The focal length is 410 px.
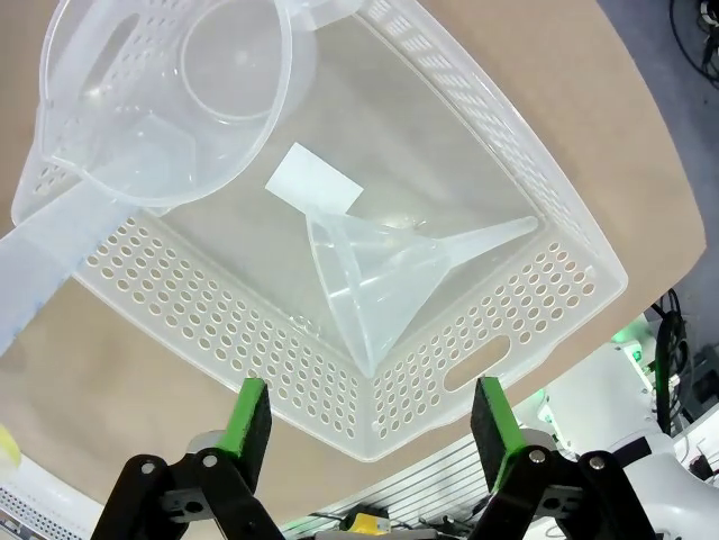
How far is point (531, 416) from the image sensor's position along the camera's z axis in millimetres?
561

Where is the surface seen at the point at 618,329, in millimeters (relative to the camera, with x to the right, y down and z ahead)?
(229, 47, 312)

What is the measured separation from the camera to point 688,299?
4.396ft

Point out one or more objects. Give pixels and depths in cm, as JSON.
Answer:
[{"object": "graduated cylinder", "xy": [45, 270], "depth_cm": 12.5}, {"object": "funnel", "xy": [382, 270], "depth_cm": 28.3}]

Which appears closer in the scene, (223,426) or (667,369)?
(223,426)

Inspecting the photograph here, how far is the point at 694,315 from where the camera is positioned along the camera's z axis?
4.546ft

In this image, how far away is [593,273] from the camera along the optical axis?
214 millimetres

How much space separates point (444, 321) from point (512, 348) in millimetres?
74

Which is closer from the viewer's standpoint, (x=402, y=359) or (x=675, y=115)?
(x=402, y=359)

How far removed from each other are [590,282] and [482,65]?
0.143 metres

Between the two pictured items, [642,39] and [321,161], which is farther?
[642,39]

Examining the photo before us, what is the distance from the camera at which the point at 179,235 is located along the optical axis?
0.873 ft

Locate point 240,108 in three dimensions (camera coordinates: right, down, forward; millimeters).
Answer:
(-72, -101, 224)

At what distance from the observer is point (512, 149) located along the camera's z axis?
197 mm

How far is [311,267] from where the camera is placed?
281 mm

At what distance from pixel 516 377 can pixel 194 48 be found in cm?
27.6

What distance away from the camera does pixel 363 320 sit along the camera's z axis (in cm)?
30.4

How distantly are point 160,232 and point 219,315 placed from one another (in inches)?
2.83
